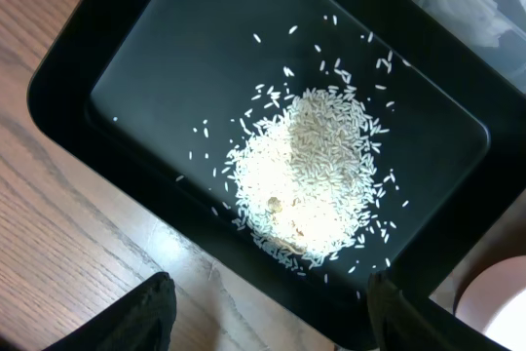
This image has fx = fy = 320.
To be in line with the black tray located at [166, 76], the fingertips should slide 71 mm to the left.
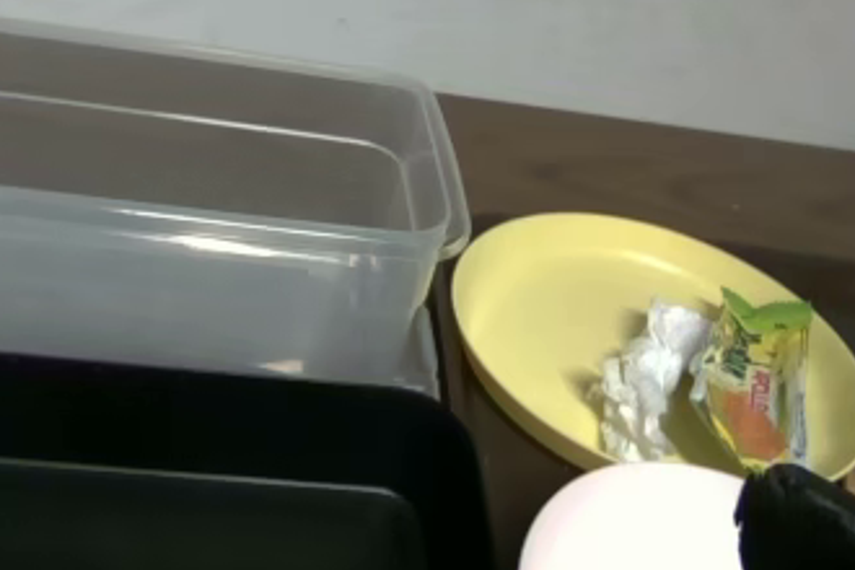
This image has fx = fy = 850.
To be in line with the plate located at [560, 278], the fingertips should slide 102 mm to the right.
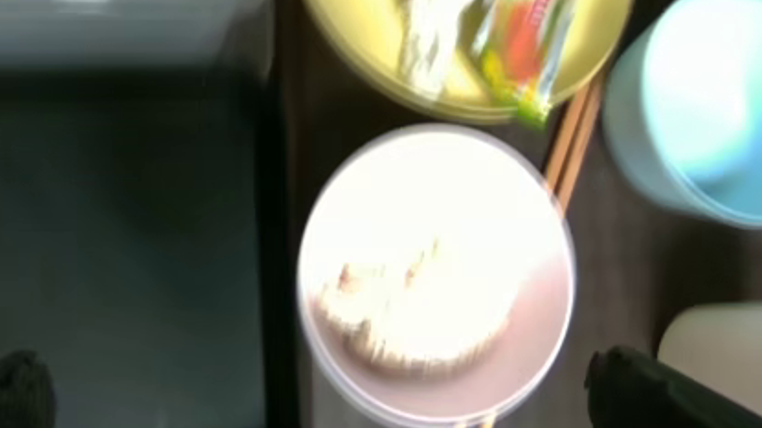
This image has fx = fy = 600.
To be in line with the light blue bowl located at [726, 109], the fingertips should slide 232 mm to the right.
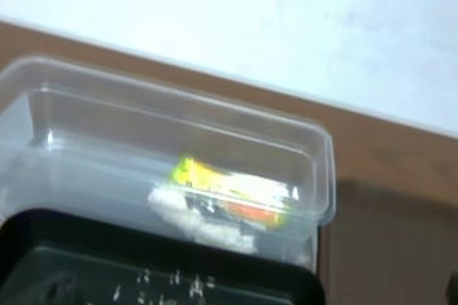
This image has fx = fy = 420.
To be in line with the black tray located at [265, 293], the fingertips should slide 1 mm to the right.
